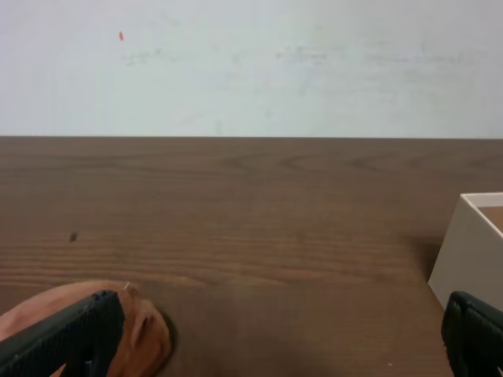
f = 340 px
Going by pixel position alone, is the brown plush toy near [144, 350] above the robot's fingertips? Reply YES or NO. NO.
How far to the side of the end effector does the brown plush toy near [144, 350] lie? 85 mm to the left.
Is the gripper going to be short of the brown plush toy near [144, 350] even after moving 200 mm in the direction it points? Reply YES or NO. NO
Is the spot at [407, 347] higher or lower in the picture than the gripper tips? Lower.
